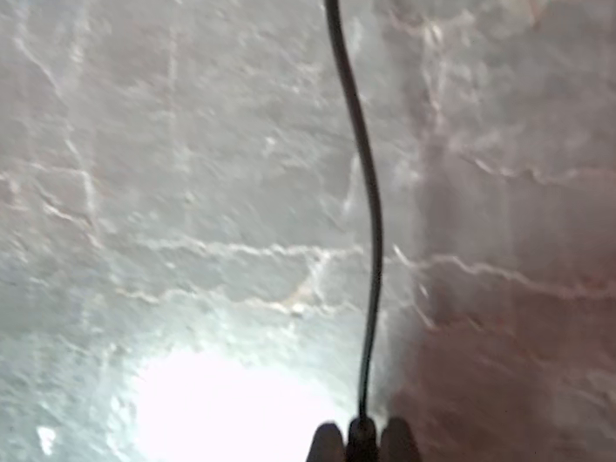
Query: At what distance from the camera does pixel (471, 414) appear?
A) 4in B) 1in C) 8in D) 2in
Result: A)
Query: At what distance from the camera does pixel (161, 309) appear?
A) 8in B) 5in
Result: B)
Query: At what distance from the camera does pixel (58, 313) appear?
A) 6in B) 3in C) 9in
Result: A)
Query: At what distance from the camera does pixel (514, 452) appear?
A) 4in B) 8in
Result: A)
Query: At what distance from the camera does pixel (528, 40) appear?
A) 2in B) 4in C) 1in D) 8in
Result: B)
